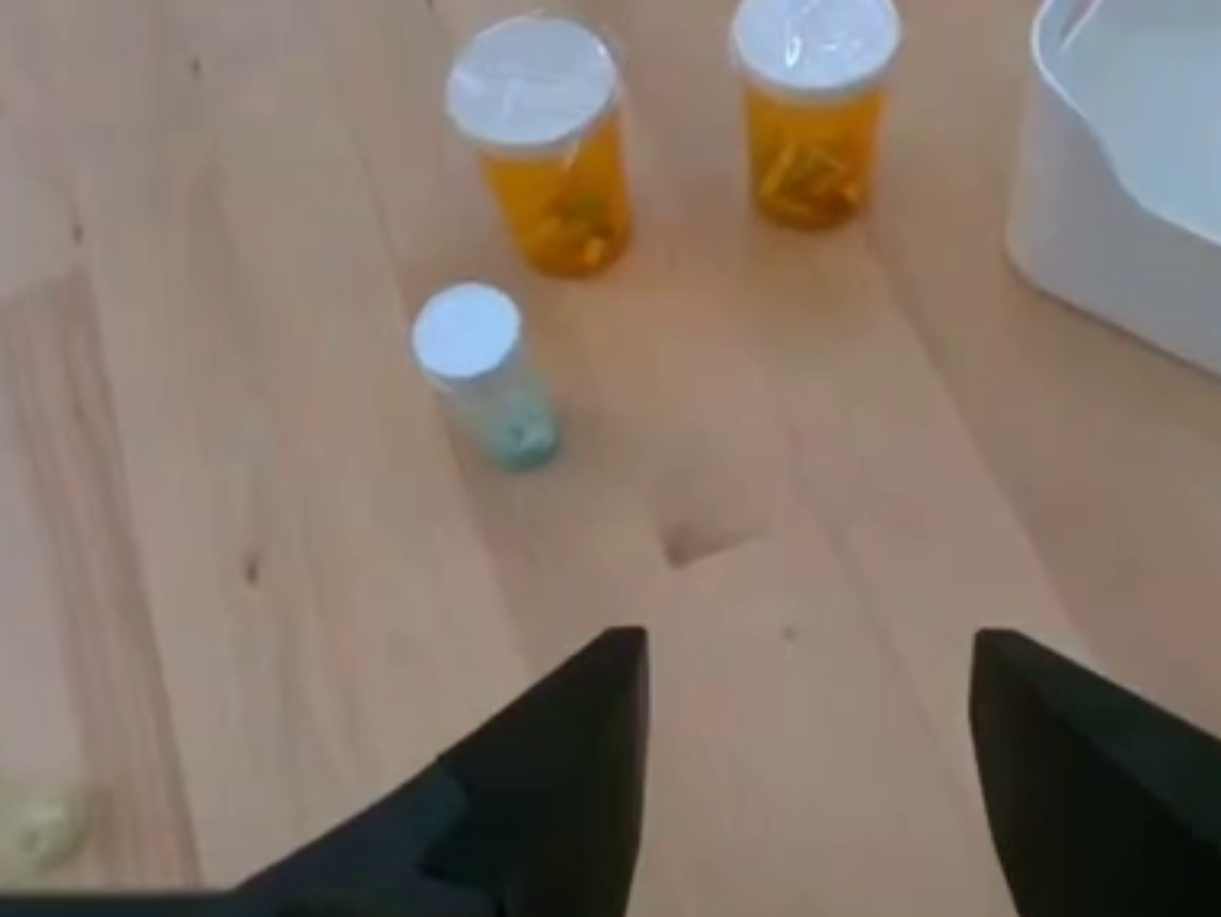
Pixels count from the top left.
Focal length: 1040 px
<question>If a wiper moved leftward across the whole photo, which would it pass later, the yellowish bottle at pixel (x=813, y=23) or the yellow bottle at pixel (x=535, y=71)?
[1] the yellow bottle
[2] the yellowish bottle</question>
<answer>[1] the yellow bottle</answer>
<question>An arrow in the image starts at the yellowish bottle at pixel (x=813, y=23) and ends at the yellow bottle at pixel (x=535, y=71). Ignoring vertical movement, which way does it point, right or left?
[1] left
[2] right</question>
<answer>[1] left</answer>
